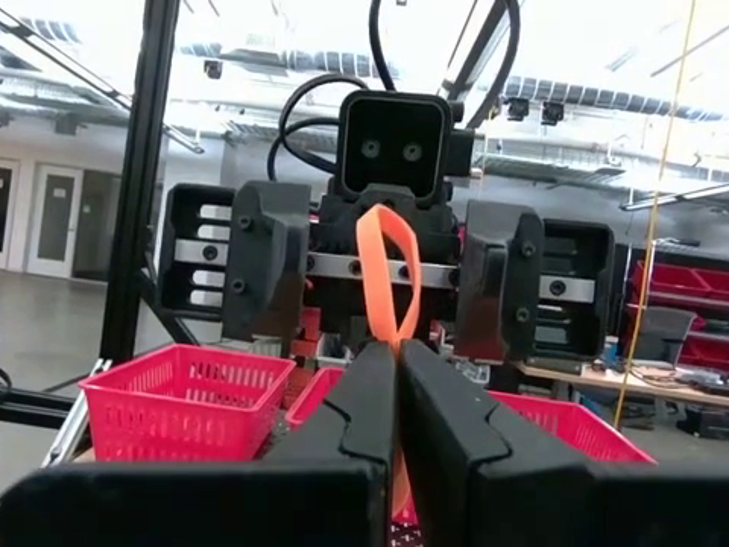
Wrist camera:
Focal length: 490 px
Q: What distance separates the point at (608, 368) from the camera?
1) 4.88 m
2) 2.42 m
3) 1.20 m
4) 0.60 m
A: 2)
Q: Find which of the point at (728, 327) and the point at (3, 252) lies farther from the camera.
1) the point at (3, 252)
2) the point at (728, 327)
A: 1)
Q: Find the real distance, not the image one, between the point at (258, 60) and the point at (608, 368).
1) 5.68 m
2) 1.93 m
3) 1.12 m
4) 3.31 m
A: 4)
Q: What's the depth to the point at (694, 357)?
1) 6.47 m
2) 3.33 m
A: 2)
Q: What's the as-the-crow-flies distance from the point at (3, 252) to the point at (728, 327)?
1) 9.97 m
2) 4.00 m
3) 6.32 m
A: 3)
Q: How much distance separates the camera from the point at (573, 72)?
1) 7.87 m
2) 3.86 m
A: 2)
